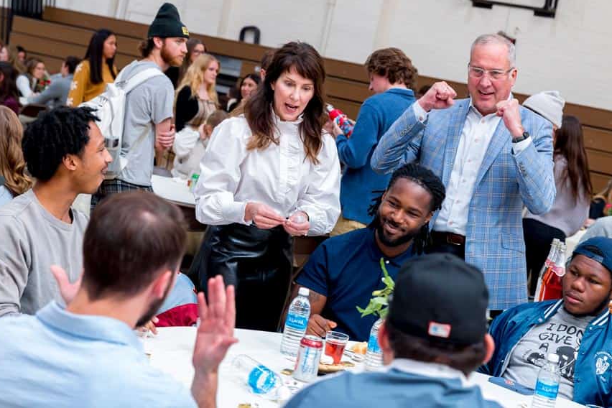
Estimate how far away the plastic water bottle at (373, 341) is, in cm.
262.9
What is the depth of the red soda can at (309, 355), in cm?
240.4
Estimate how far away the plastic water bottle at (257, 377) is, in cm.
225.0
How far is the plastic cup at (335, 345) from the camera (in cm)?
262.5
